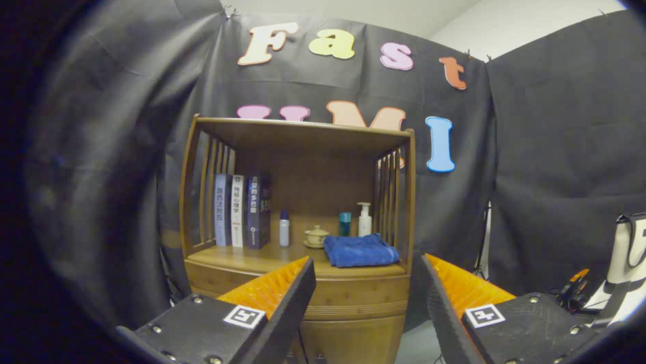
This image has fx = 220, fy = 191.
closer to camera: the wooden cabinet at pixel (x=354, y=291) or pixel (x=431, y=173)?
The wooden cabinet at pixel (x=354, y=291)
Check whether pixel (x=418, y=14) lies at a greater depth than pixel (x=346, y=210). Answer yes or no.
Yes
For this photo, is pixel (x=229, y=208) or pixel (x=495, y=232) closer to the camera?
Pixel (x=229, y=208)
